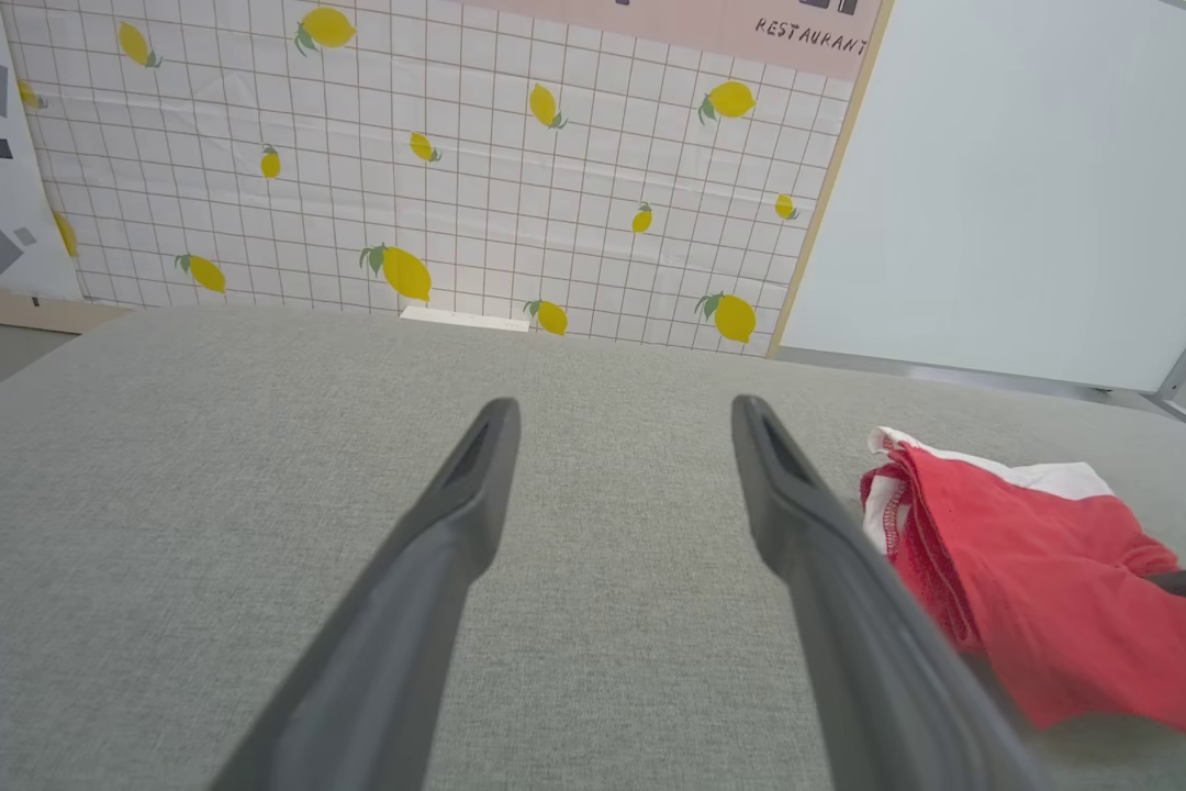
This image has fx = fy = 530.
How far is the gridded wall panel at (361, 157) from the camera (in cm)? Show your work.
Physical size ≈ 124.8 cm
Edges: (31, 131), (820, 195)
Size in the image = √((820 − 31)² + (195 − 131)²) = 792 px
Distance = focal length × physical size / size in the image = 530 × 124.8 / 792 = 83.5 cm
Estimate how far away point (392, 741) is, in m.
0.058
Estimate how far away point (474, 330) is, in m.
0.439
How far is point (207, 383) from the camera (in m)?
0.324
